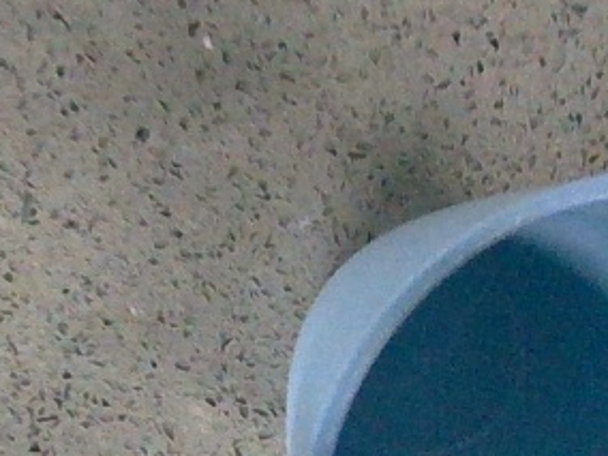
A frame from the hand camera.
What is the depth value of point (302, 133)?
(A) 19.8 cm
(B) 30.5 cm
(A)
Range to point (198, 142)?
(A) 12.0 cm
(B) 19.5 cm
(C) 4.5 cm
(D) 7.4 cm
(B)
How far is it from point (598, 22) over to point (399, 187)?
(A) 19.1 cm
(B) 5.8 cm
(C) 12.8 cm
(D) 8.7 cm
(B)
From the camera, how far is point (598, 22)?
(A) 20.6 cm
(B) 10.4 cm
(A)
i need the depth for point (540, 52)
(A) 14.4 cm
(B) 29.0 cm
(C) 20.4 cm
(C)
